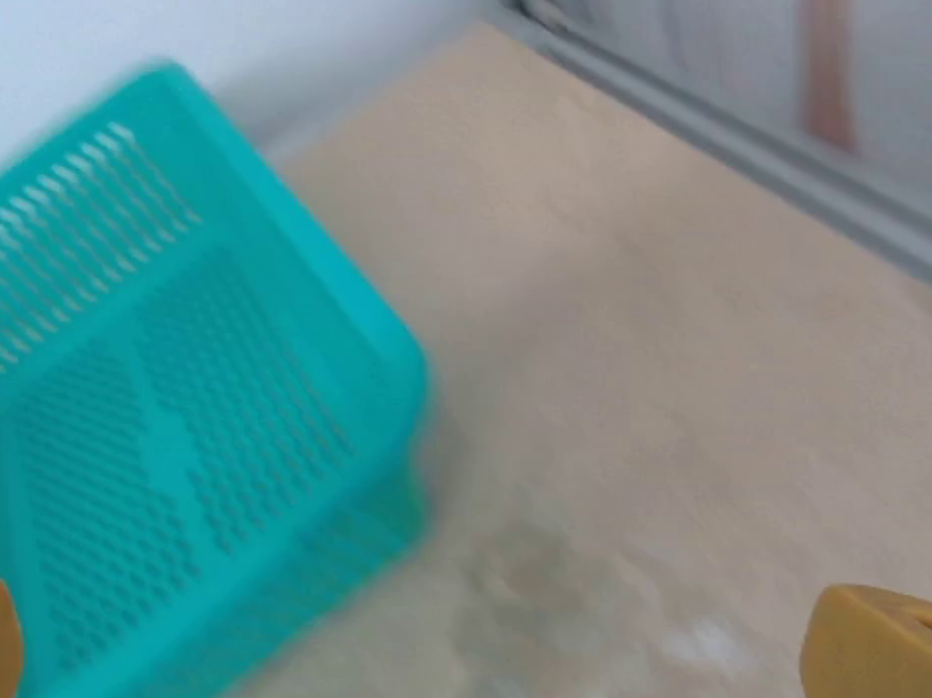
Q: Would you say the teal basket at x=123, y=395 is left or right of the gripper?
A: left
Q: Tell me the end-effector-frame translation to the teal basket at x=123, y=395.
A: Left by 16.7 centimetres, down by 16.2 centimetres, forward by 31.8 centimetres.
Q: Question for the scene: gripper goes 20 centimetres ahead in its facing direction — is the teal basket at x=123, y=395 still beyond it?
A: Yes.
